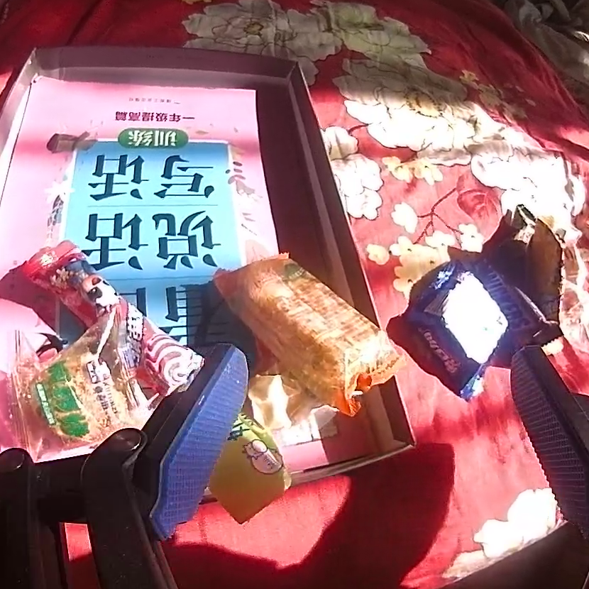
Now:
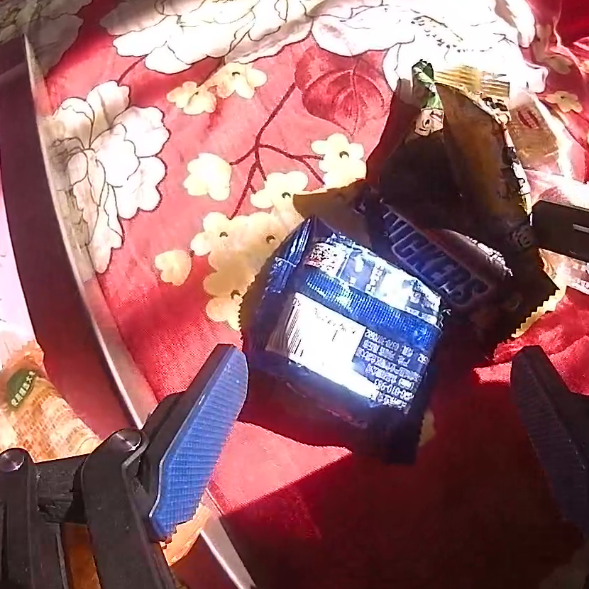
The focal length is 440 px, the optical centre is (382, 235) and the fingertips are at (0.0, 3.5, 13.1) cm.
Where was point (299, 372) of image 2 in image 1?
[443, 326]
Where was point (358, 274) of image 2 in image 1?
[476, 294]
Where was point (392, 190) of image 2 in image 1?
[494, 263]
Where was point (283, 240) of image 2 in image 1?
[438, 265]
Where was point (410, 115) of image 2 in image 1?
[510, 230]
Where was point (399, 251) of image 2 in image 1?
[493, 292]
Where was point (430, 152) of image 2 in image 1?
[517, 251]
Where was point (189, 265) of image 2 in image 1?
[388, 257]
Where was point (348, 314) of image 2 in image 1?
[469, 310]
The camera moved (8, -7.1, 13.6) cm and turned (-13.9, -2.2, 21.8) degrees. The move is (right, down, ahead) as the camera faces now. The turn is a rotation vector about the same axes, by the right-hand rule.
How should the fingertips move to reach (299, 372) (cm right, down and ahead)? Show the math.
Same point in image 1: (443, 326)
Lens distortion: small
Without the rotation = (443, 326) rotated by (13.9, 2.2, -21.8) degrees = (468, 189)
Parallax in y = 189 - 372 = -183 px
Pixels from centre = 189 - 235 = -46 px
Depth = (focal length * move down - pixels from centre * move ahead) / parallax = (440 * (-7.1) - (-46) * 13.6) / (-183) = (-3124 - (-625.6)) / (-183) = -2498.4 / (-183) = 13.7 cm
Right of the camera ≈ -2.7 cm
Down from the camera ≈ 4.5 cm
From the fingertips = (right, down, depth) - fingertips = (-2.7, 4.5, 13.7) - (0.0, 3.5, 13.1) = (-2.7, 1.0, 0.6) cm
Between the fingers? maybe
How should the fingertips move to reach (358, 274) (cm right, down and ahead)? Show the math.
Same point in image 1: (476, 294)
Lens distortion: small
Without the rotation = (476, 294) rotated by (13.9, 2.2, -21.8) degrees = (489, 146)
Parallax in x = 489 - 358 = 131 px
Pixels from centre = 489 - 382 = 107 px
Depth = (focal length * move right - pixels from centre * move ahead) / parallax = (440 * 8 - 107 * 13.6) / 131 = (3520 - 1455.2) / 131 = 2064.8 / 131 = 15.8 cm
Right of the camera = (x - centre x) * depth / focal length = (358 - 382) * 15.8 / 440 = -0.9 cm
Down from the camera = (y - centre y) * depth / focal length = (274 - 235) * 15.8 / 440 = 1.4 cm
From the fingertips = (right, down, depth) - fingertips = (-0.9, 1.4, 15.8) - (0.0, 3.5, 13.1) = (-0.9, -2.1, 2.7) cm
Between the fingers? no
